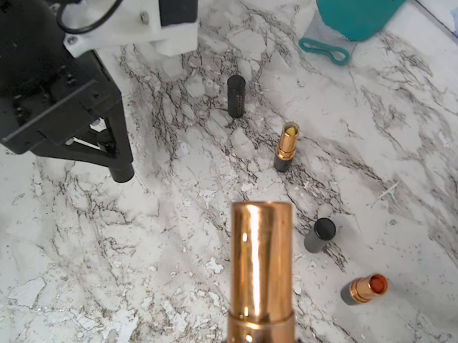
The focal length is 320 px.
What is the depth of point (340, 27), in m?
0.42
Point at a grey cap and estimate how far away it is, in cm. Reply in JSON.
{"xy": [321, 234], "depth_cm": 27.7}
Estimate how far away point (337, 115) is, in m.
0.38
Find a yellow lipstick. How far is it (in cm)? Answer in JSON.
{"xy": [288, 146], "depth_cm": 30.5}
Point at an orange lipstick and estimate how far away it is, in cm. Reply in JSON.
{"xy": [365, 289], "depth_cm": 25.3}
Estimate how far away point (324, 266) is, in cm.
31.3
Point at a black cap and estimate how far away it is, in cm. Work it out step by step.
Location: (237, 95)
Edges: (236, 74), (236, 118)
Span in the image = 118 - 74 = 44 px
Physical span ≈ 4.7 cm
Depth = focal length * physical span / span in the image = 320 * 4.7 / 44 = 34.2 cm
